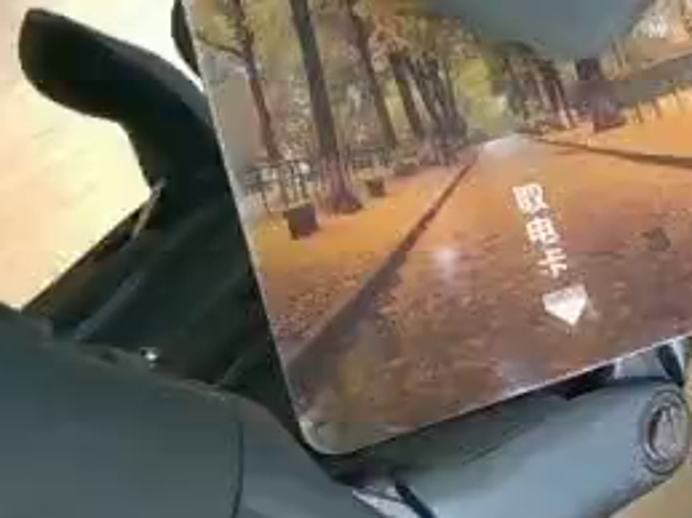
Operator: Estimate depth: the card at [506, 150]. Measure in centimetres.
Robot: 12.0 cm
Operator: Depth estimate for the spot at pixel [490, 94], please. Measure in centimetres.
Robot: 12.1 cm
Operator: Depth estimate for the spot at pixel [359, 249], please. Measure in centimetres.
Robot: 11.7 cm
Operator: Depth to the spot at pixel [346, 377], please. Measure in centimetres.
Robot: 11.5 cm
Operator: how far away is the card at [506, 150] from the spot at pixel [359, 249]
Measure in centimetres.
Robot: 1.8 cm
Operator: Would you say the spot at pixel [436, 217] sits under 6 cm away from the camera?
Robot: Nope
